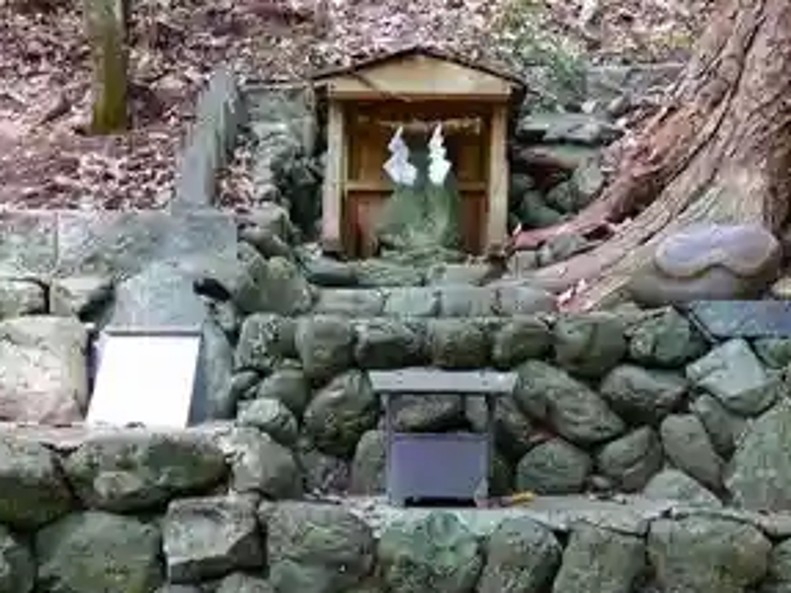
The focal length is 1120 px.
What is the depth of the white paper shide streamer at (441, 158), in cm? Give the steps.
Edges: (440, 124), (439, 185)
Physical size ≈ 33.9 cm
Size in the image = √((440 - 439)² + (185 - 124)²) = 61 px
Distance = focal length · physical size / size in the image = 1120 · 33.9 / 61 = 622.4 cm
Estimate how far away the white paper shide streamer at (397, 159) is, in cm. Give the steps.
Edges: (396, 129), (413, 185)
Physical size ≈ 32.0 cm
Size in the image = √((413 - 396)² + (185 - 129)²) = 59 px
Distance = focal length · physical size / size in the image = 1120 · 32.0 / 59 = 607.5 cm
